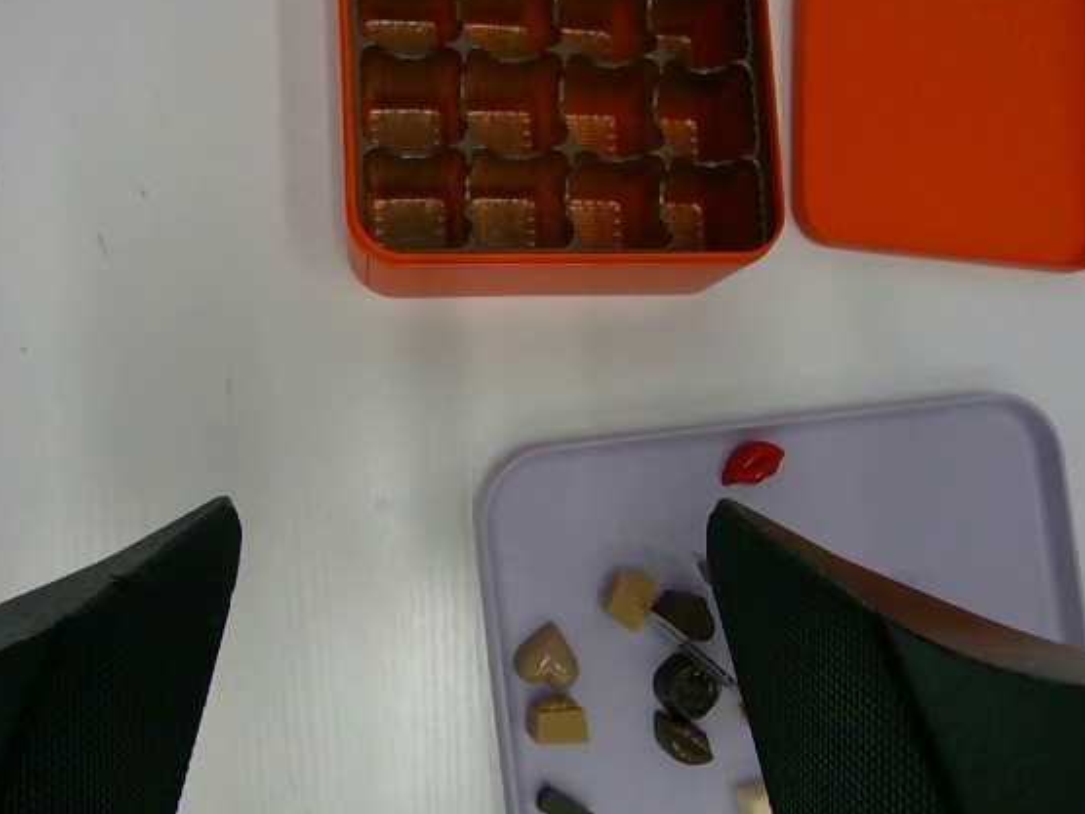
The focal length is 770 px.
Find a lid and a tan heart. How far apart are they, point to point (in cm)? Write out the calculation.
Lid: pixel (953, 79), depth ≈ 40.8 cm
Tan heart: pixel (547, 660), depth ≈ 34.1 cm
Offset in the image plane ≈ 36.8 cm
Depth offset = 40.8 − 34.1 = 6.7 cm
Total distance = √(offset in the image plane² + depth offset²) = √(36.8² + 6.7²) = 37.4 cm
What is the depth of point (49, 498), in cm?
32.0
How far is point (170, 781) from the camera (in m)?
0.117
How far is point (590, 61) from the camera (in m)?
0.342
